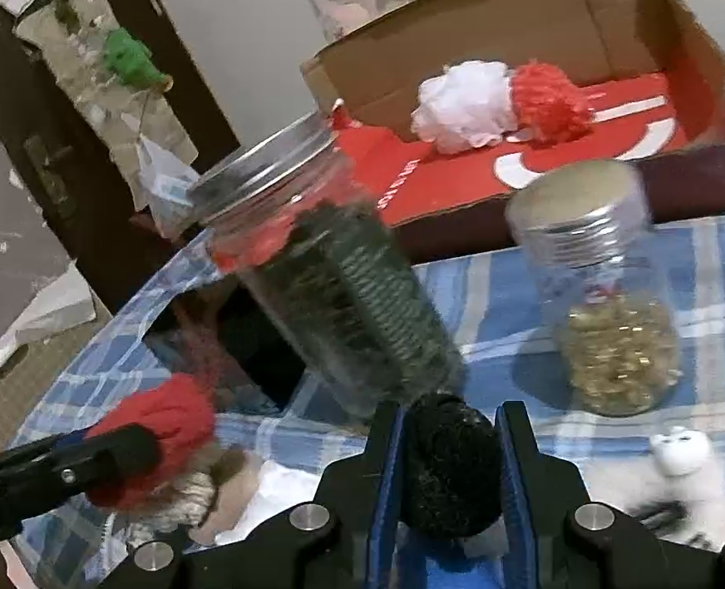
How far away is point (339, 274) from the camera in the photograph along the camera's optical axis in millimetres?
172

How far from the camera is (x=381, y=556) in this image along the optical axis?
0.241ft

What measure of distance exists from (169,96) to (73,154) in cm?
44.0

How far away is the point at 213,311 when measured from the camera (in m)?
0.250

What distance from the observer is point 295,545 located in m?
0.073

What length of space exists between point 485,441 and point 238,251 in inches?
4.09

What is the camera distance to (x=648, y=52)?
1.198 ft

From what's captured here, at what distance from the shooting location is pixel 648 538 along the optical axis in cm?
6.4

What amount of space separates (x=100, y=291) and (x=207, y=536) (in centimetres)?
133.2

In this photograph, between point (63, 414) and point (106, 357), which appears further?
point (106, 357)

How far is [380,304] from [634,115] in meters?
0.284

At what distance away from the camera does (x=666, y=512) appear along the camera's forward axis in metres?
0.110

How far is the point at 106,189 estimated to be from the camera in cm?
139.8

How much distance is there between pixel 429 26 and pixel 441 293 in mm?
312

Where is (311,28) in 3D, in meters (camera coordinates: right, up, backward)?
(-0.185, 0.820, -1.448)

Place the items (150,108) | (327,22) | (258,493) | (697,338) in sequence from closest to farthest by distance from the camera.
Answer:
(697,338)
(258,493)
(327,22)
(150,108)

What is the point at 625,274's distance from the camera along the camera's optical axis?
12.9 cm

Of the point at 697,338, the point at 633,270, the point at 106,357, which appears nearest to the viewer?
the point at 633,270

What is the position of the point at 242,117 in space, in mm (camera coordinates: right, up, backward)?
(-460, 644, -1792)

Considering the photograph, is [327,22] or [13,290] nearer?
[13,290]

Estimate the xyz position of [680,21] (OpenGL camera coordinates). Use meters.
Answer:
(0.227, 0.206, -0.287)

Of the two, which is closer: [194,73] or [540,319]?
[540,319]

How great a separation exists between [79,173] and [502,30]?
133.6 cm
